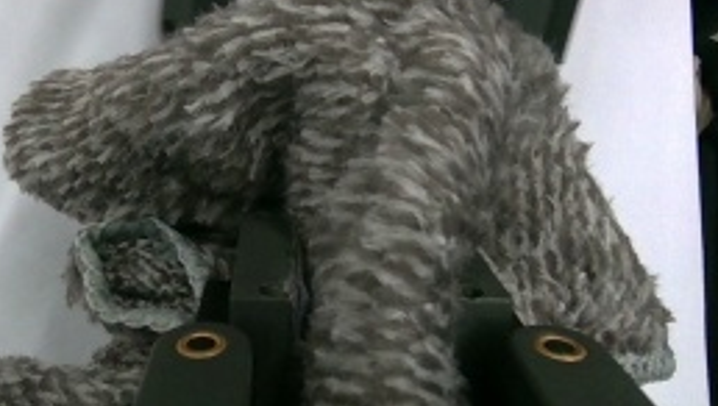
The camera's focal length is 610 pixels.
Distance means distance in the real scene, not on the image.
As the crow flies, the point at (196, 115) to the point at (627, 271) is 63 mm.
The depth of the point at (249, 82) is 81 mm.
Depth comparison of the point at (151, 404) and the point at (524, 262): the farther is the point at (524, 262).
